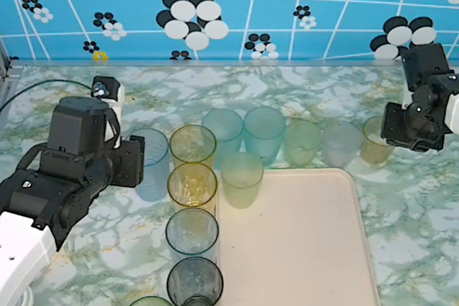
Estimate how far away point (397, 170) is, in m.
1.045
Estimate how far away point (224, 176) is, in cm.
92.9
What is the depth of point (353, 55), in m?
1.272
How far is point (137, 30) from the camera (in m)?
1.210
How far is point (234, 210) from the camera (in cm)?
98.4
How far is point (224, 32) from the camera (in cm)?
121.6
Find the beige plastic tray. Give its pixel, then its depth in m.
(304, 299), 0.874 m
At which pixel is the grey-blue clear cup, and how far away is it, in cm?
(197, 231), 85.2 cm
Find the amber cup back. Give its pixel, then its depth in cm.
(201, 144), 97.4 cm
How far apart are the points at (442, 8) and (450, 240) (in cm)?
49.5
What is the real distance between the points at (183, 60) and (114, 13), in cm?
20.3
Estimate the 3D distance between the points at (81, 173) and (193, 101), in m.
0.592
